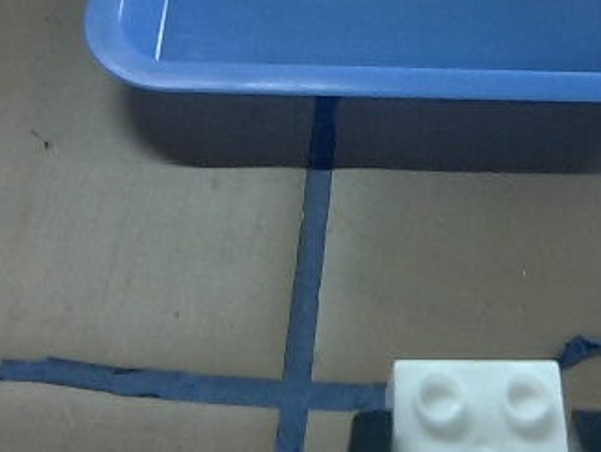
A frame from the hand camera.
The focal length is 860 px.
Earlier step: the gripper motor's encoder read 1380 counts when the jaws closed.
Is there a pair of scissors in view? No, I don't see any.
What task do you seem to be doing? I seem to be moving a white toy brick, perhaps to put it in the blue container.
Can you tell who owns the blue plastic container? No, I can't tell who owns it from this photo.
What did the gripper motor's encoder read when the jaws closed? It read 1380 counts when the jaws closed.
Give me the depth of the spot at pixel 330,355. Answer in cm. The depth is 31 cm.
